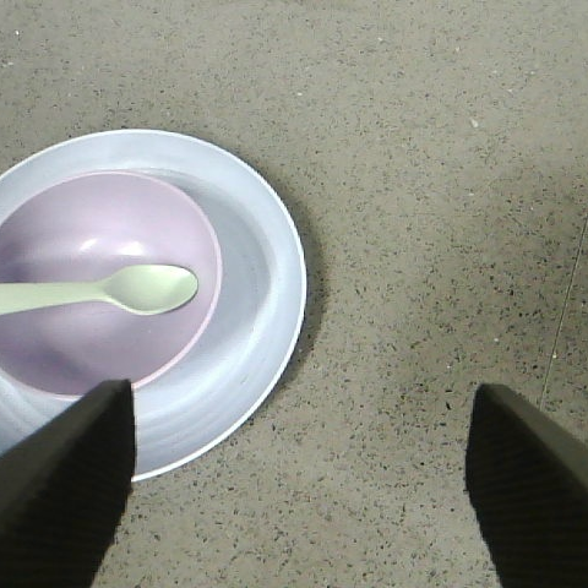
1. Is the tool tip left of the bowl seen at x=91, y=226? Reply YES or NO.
NO
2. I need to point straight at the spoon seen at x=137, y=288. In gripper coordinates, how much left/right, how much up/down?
Left 97 millimetres and down 66 millimetres
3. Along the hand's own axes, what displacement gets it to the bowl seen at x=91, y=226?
Left 130 millimetres, down 36 millimetres and forward 259 millimetres
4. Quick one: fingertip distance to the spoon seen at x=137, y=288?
Roughly 259 millimetres
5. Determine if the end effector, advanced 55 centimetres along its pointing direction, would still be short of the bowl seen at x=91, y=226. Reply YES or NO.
NO
